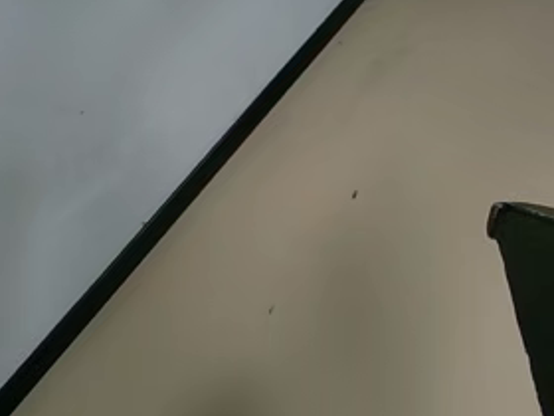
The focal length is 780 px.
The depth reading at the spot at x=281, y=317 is 7 in.
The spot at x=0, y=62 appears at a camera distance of 6 in.
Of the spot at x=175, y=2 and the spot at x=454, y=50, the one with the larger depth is the spot at x=454, y=50.
